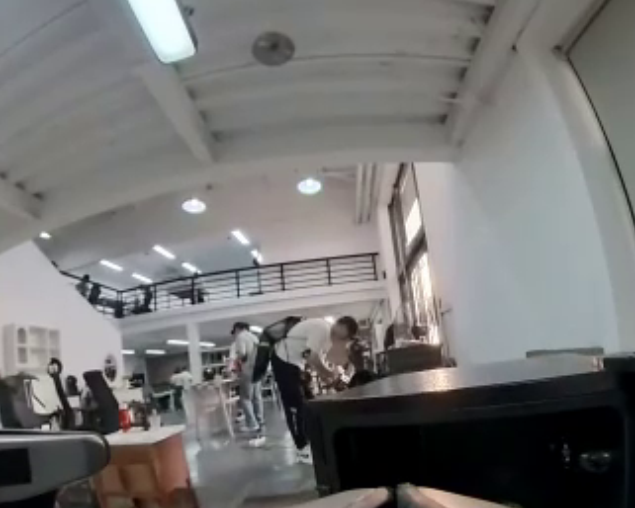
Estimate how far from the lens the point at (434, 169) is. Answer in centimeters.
Around 312.0 cm.
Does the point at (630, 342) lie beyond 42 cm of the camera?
yes
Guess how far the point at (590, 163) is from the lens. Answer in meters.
It's about 1.043 m away.
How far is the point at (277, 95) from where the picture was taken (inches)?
It's 88.3 in away.
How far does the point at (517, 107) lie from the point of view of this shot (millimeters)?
That's 1531 mm.
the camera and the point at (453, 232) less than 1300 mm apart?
no
